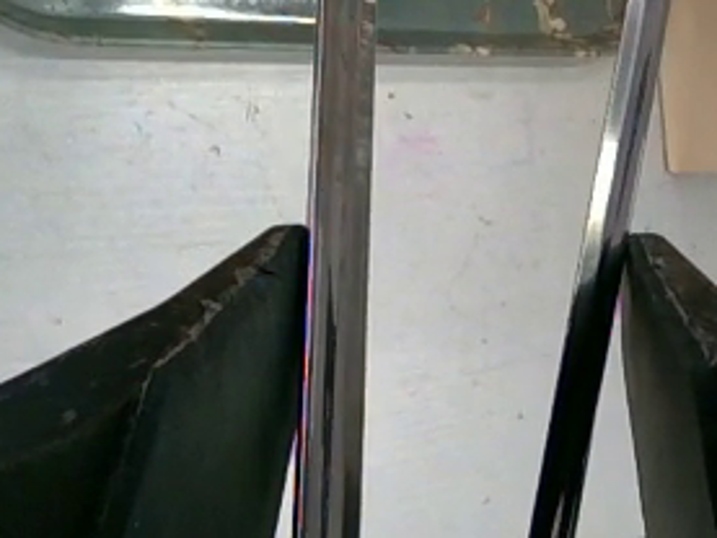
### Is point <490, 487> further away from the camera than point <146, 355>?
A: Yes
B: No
A

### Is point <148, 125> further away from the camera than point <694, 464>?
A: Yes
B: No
A

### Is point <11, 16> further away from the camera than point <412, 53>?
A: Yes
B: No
B

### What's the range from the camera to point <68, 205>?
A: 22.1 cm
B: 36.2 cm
B

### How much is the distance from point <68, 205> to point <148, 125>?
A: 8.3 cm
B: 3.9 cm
B

